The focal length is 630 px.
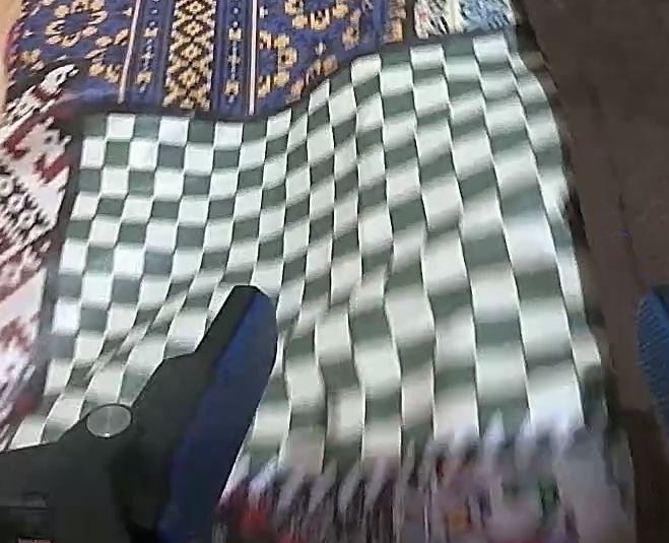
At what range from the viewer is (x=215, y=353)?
9.8 cm

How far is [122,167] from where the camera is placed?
312mm

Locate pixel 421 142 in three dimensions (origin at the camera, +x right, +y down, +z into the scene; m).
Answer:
(0.034, -0.051, 0.243)

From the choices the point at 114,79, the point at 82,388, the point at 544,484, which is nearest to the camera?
the point at 544,484

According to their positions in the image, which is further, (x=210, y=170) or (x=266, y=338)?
(x=210, y=170)

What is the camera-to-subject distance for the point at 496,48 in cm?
26.1

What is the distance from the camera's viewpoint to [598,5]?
0.225 metres

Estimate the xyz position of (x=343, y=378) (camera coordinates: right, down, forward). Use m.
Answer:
(0.002, 0.038, 0.219)

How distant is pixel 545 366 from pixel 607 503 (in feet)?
0.153

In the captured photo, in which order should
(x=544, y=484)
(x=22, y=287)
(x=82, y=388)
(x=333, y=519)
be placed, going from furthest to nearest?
1. (x=22, y=287)
2. (x=82, y=388)
3. (x=333, y=519)
4. (x=544, y=484)

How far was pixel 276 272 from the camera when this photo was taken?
27.4cm

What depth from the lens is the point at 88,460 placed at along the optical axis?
0.077m

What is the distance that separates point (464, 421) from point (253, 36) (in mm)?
256

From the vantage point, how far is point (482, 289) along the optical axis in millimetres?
202

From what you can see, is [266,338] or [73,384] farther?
[73,384]

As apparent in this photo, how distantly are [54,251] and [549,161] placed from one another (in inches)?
9.24

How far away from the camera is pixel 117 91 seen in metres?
0.309

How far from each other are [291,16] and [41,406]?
250mm

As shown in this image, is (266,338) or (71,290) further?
(71,290)

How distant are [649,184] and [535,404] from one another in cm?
7.8

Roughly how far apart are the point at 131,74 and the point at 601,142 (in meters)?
0.244

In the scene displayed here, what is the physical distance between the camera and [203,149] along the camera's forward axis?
1.051 feet

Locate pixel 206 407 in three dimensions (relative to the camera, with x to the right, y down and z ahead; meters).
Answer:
(-0.019, 0.020, 0.089)
